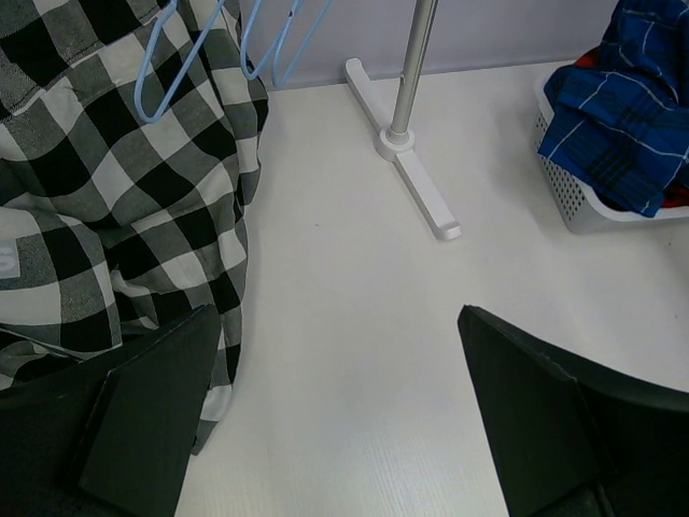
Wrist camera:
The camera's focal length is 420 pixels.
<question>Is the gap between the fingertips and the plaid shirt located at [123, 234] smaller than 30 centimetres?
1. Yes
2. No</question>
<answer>2. No</answer>
